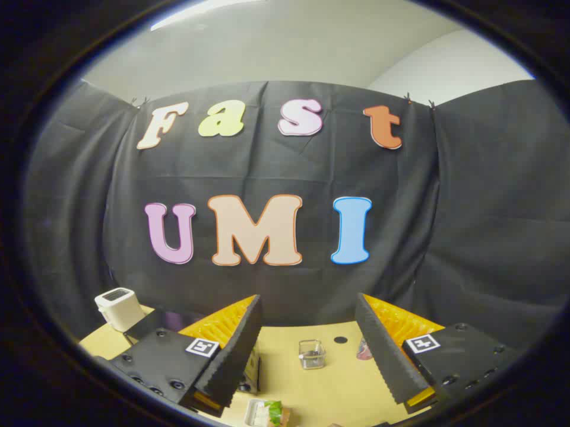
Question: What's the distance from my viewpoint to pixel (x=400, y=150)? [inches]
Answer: 28.9 inches.

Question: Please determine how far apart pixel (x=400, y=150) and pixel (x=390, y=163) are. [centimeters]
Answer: 10.5 centimeters.

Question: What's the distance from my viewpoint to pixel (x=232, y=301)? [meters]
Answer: 0.733 meters.

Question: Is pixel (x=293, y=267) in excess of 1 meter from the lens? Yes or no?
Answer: No.

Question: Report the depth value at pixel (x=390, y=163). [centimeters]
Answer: 73.7 centimeters.

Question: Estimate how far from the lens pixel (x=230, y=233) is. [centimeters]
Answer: 73.0 centimeters.

